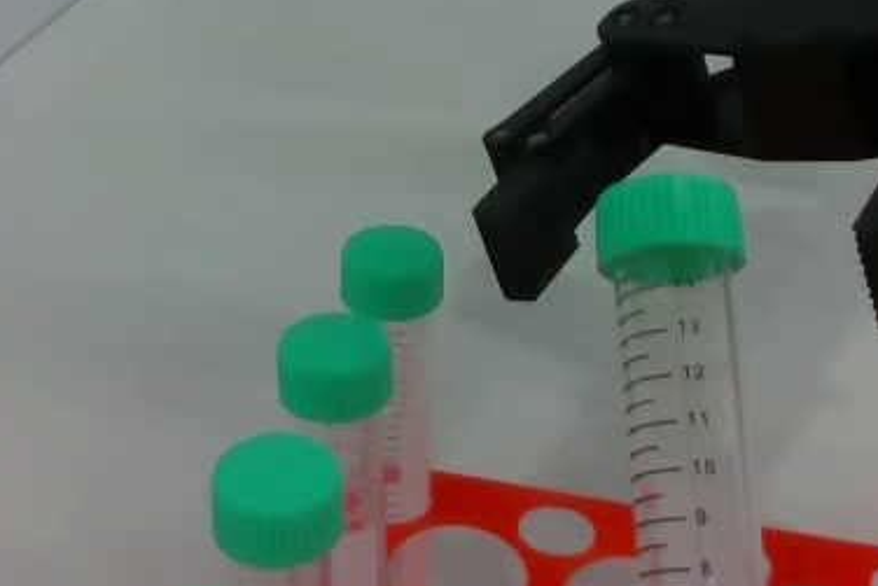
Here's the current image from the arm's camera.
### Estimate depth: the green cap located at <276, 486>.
21.9 centimeters

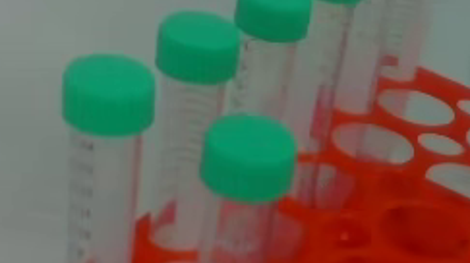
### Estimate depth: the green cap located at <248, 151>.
25.7 centimeters

